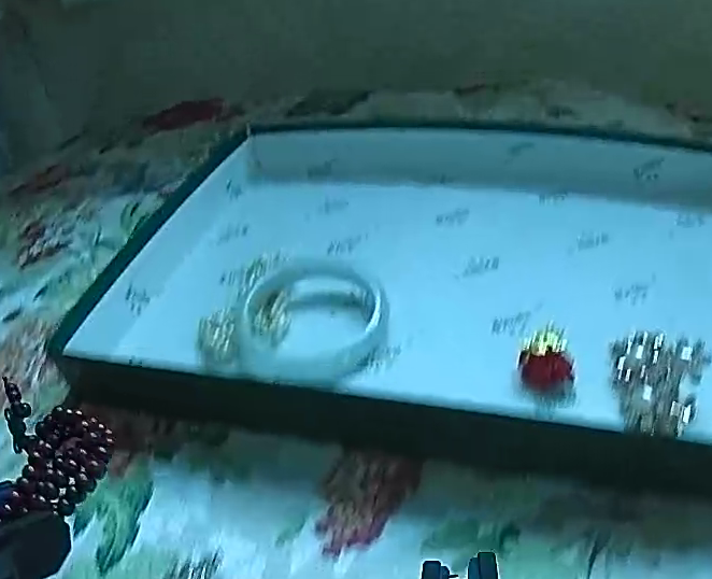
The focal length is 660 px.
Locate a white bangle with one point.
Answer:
(324,322)

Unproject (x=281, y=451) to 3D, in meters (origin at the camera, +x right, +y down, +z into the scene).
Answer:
(-0.030, 0.063, 0.254)

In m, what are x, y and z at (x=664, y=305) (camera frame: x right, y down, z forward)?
(0.138, 0.004, 0.275)

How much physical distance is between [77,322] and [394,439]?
0.17 metres

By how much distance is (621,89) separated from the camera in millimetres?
551

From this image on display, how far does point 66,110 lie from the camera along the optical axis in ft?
2.63

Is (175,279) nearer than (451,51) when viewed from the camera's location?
Yes

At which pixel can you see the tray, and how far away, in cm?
[453,429], 21.5 cm

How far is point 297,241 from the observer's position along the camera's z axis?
366 millimetres

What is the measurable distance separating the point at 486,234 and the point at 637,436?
17.1 centimetres

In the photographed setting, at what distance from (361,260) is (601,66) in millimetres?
353

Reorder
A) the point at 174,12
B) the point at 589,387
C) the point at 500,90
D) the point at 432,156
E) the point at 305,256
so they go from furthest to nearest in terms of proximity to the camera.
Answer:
the point at 174,12, the point at 500,90, the point at 432,156, the point at 305,256, the point at 589,387

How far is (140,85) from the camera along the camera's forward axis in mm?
740

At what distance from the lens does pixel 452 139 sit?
380 mm

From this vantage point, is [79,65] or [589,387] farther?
[79,65]

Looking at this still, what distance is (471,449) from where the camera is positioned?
0.22 meters

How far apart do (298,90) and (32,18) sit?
16.06 inches

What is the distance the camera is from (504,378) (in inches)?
10.18

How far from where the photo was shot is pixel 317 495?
0.23 meters

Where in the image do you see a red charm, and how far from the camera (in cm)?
[546,367], 24.6 cm
